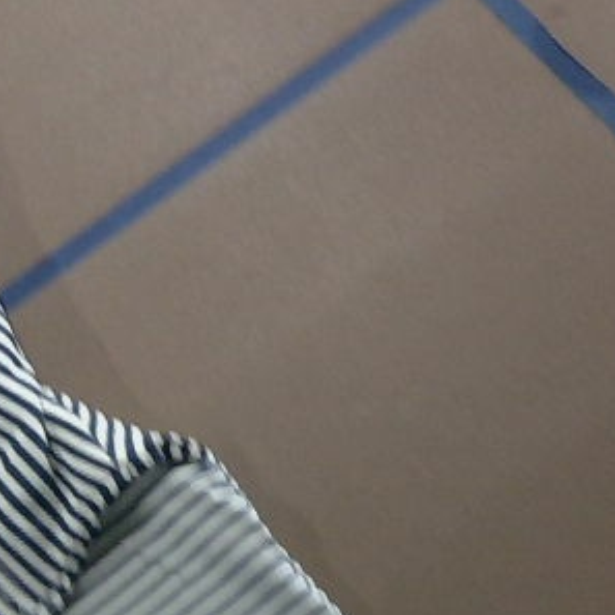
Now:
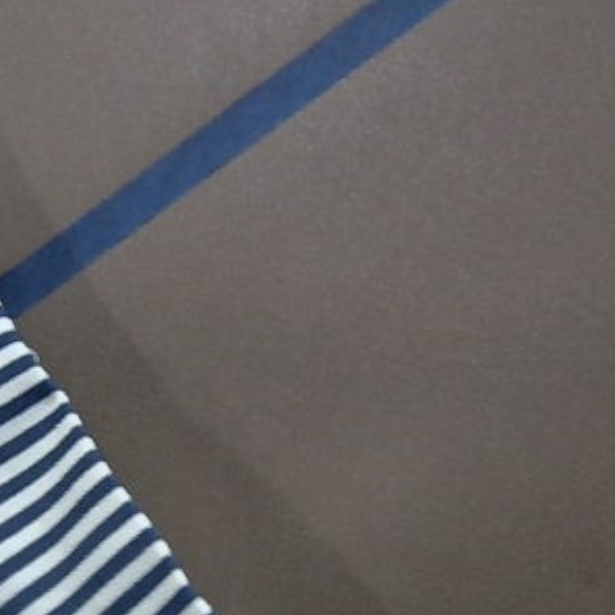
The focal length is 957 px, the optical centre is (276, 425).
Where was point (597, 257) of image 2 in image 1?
[371, 240]
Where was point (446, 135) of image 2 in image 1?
[292, 179]
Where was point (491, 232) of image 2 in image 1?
[316, 229]
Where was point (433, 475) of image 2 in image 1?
[285, 355]
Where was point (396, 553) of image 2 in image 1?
[265, 397]
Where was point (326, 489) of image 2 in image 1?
[227, 366]
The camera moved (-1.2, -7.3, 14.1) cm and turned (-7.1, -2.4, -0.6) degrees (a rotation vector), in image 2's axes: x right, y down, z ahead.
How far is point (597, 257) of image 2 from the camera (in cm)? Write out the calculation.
In image 1: (371, 240)
Lens distortion: small
With the camera's turn undone = (371, 240) rotated by (7.1, 2.4, 0.6) degrees = (418, 113)
Shift in x = 418 - 597 = -179 px
Pixels from centre = 418 - 276 = 142 px
Depth = (focal length * move right - pixels from centre * move ahead) / shift = (957 * (-1.2) - 142 * 14.1) / (-179) = (-1148.4 - 2002.2) / (-179) = -3150.6 / (-179) = 17.6 cm
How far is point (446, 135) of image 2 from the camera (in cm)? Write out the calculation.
In image 1: (292, 179)
Lens distortion: small
With the camera's turn undone = (292, 179) rotated by (7.1, 2.4, 0.6) degrees = (337, 48)
Shift in x = 337 - 446 = -109 px
Pixels from centre = 337 - 276 = 61 px
Depth = (focal length * move right - pixels from centre * move ahead) / shift = (957 * (-1.2) - 61 * 14.1) / (-109) = (-1148.4 - 860.1) / (-109) = -2008.5 / (-109) = 18.4 cm
